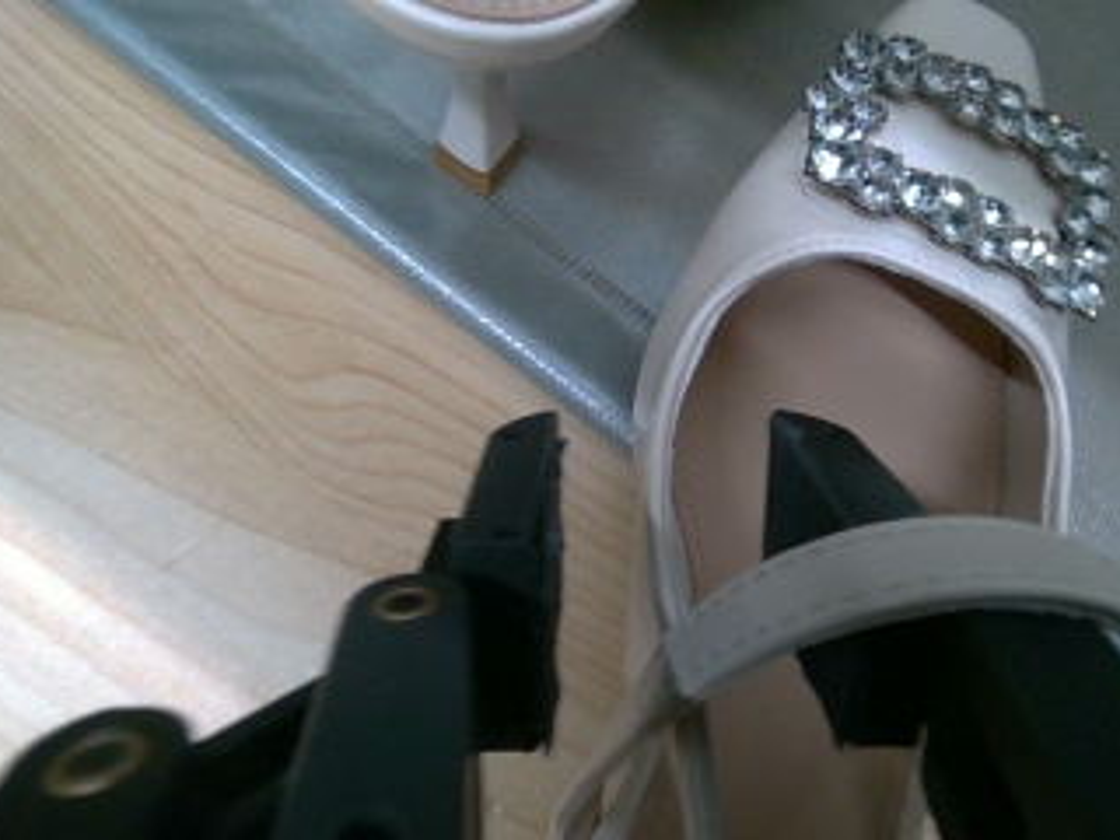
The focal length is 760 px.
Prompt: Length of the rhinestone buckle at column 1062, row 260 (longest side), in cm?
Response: 5.7 centimeters

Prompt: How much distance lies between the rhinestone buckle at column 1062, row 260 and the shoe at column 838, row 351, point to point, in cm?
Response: 4.8 centimeters

